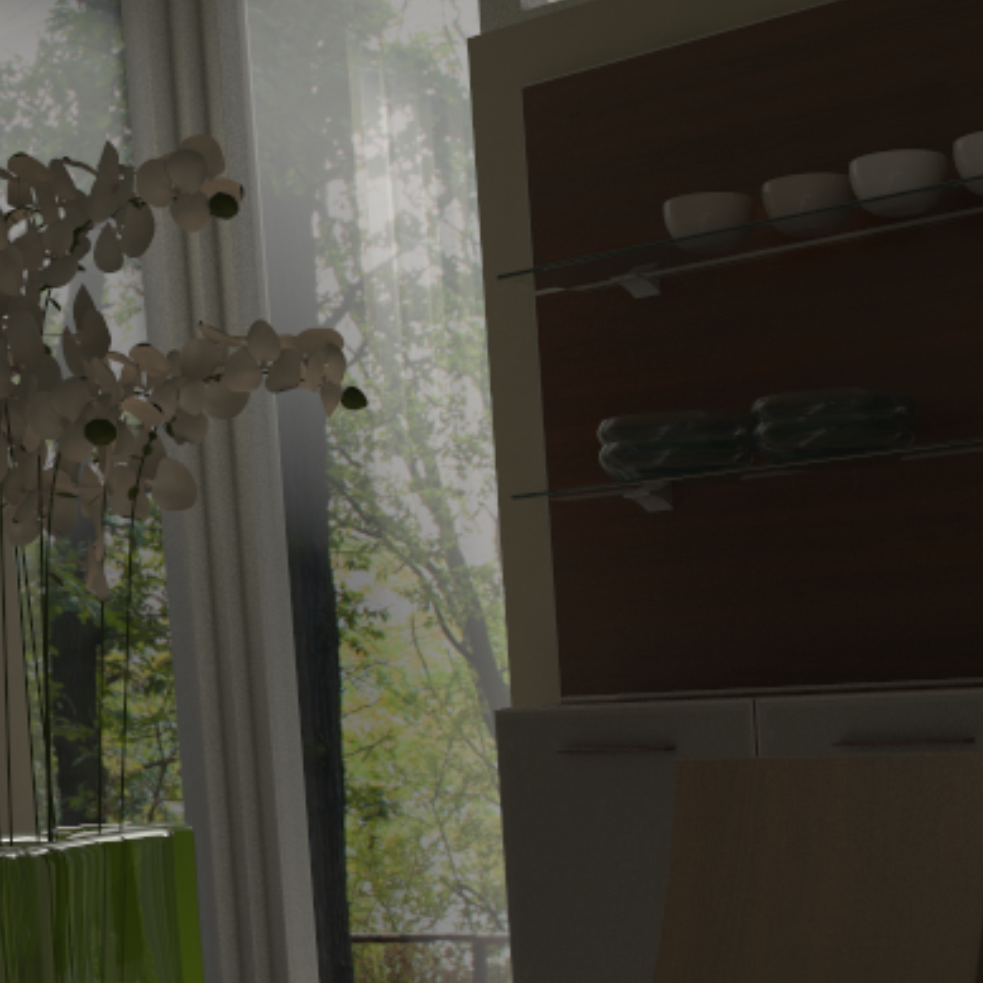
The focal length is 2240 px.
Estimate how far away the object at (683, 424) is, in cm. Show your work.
Edges: (600, 426), (750, 426)
Real size: about 27.4 cm
Apparent size = 750 - 600 = 150 px
Depth = focal length * real size / apparent size = 2240 * 27.4 / 150 = 409.2 cm
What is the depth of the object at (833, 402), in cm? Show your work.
Edges: (752, 407), (909, 398)
Real size: about 27.2 cm
Apparent size = sqrt((909 - 752)^2 + (407 - 398)^2) = 157 px
Depth = focal length * real size / apparent size = 2240 * 27.2 / 157 = 388.1 cm
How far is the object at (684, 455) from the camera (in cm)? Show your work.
Edges: (600, 464), (750, 454)
Real size: about 27.4 cm
Apparent size = sqrt((750 - 600)^2 + (464 - 454)^2) = 150 px
Depth = focal length * real size / apparent size = 2240 * 27.4 / 150 = 409.2 cm
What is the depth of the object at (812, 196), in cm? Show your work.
Edges: (762, 200), (850, 189)
Real size: about 15.5 cm
Apparent size = sqrt((850 - 762)^2 + (200 - 189)^2) = 89 px
Depth = focal length * real size / apparent size = 2240 * 15.5 / 89 = 390.1 cm
